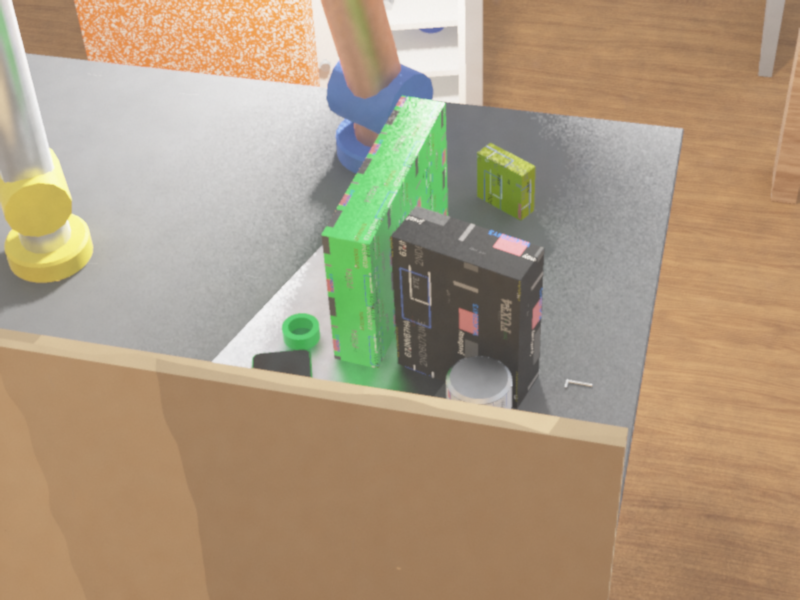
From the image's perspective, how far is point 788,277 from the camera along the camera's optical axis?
3170mm

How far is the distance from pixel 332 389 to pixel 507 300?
1.518ft

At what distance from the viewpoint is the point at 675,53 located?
12.559 feet

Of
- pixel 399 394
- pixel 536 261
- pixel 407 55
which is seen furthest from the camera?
pixel 407 55

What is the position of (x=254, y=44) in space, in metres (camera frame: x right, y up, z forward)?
(-0.313, 0.550, 2.989)

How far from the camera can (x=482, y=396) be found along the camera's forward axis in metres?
1.545

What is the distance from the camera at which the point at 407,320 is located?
65.76 inches

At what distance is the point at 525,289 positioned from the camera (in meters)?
1.551

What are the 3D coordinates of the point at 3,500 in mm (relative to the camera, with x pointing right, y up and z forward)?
(-387, -196, 1357)

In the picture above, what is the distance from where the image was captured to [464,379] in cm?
156.4

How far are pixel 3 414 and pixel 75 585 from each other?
265 mm

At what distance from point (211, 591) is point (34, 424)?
0.259 metres

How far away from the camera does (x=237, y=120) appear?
6.947ft

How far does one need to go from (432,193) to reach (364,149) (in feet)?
0.736

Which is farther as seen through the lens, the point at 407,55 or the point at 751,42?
the point at 751,42

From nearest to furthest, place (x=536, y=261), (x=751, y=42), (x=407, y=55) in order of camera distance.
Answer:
(x=536, y=261) < (x=407, y=55) < (x=751, y=42)

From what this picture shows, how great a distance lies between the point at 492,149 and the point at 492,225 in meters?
0.104

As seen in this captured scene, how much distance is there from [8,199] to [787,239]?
2054 millimetres

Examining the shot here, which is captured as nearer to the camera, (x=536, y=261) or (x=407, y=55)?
(x=536, y=261)

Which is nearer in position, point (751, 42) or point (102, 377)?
point (102, 377)

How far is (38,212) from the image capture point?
5.895 feet

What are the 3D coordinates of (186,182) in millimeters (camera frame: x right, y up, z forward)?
(-310, 170, 2014)

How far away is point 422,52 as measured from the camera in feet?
11.053
